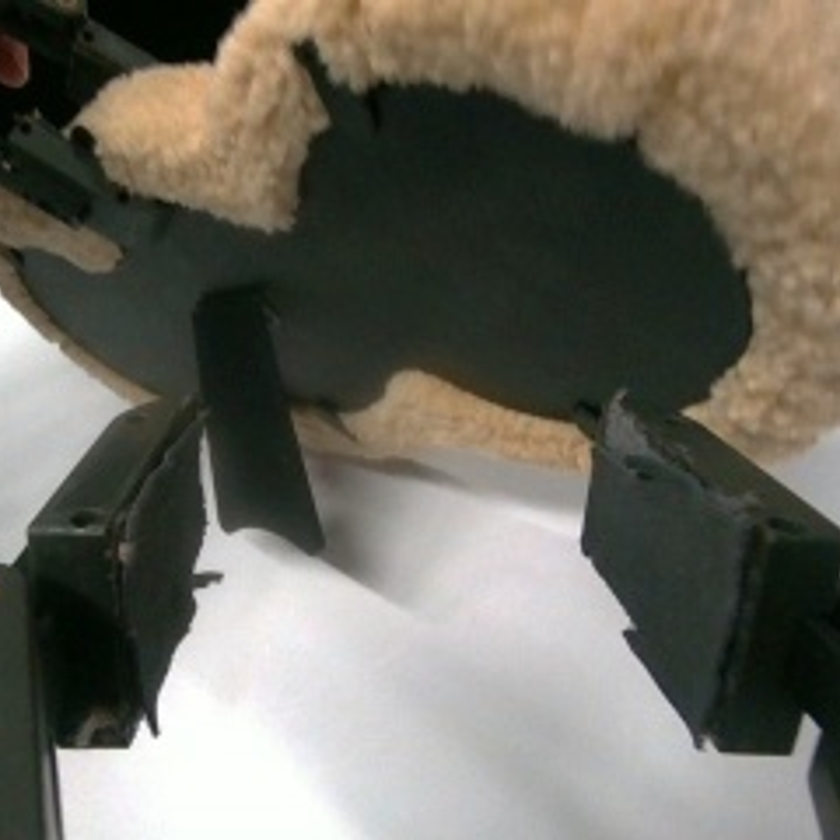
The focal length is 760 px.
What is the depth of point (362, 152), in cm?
14.1
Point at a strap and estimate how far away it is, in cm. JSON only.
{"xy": [257, 421], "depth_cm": 21.7}
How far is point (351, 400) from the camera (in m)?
0.227
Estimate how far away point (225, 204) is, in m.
0.159
